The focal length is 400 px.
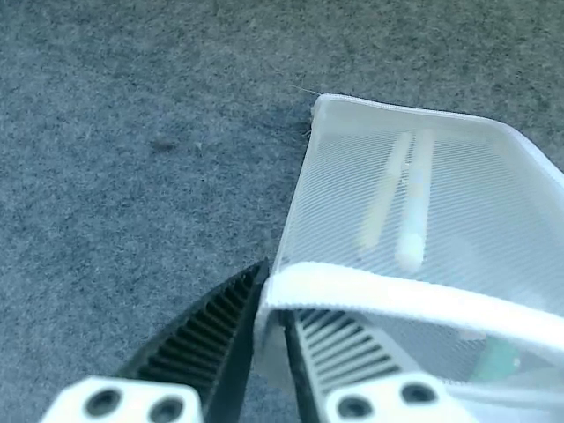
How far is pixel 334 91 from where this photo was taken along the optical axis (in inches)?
11.54

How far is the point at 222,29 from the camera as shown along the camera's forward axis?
1.044ft

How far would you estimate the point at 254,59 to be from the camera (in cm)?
30.7

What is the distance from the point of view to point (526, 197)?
243mm

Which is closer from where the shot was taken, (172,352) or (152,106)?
(172,352)

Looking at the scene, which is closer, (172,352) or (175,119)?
(172,352)

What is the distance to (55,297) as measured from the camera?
0.874 ft

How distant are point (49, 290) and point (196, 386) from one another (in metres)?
0.233

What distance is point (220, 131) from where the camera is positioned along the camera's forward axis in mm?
292

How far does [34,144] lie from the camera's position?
0.303 m

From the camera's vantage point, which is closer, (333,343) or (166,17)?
(333,343)

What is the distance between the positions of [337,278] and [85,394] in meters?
0.064

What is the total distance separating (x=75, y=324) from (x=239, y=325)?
0.205 metres

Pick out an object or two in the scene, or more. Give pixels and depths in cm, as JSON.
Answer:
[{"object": "pouch", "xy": [458, 176], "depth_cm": 24.9}]

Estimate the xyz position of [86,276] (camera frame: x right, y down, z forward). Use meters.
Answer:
(-0.132, 0.043, 0.269)

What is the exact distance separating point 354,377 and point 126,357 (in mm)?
211

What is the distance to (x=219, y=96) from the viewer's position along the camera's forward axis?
30.0 centimetres

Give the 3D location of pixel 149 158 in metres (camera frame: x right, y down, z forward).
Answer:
(-0.097, -0.040, 0.291)
